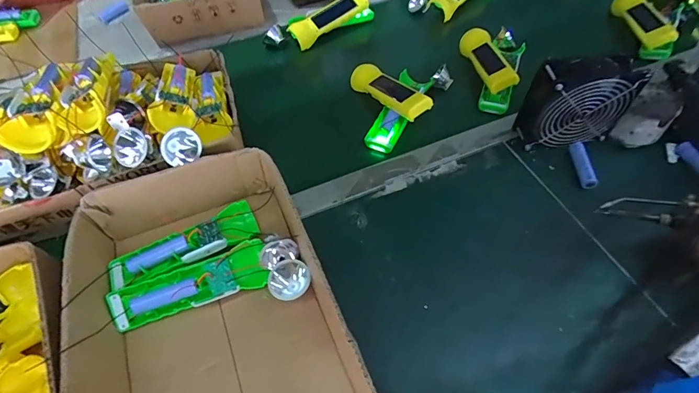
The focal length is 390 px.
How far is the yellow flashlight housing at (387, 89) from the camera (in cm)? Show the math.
Endpoints: (355, 67), (430, 110)
True size ≈ 12.8 cm
Size in pixels = √((430 − 355)² + (110 − 67)²) = 86 px
Depth = focal length × true size ÷ size in pixels = 390 × 12.8 ÷ 86 = 58.0 cm
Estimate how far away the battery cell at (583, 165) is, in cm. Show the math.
Endpoints: (575, 142), (591, 188)
True size ≈ 6.3 cm
Size in pixels = √((591 − 575)² + (188 − 142)²) = 49 px
Depth = focal length × true size ÷ size in pixels = 390 × 6.3 ÷ 49 = 50.1 cm
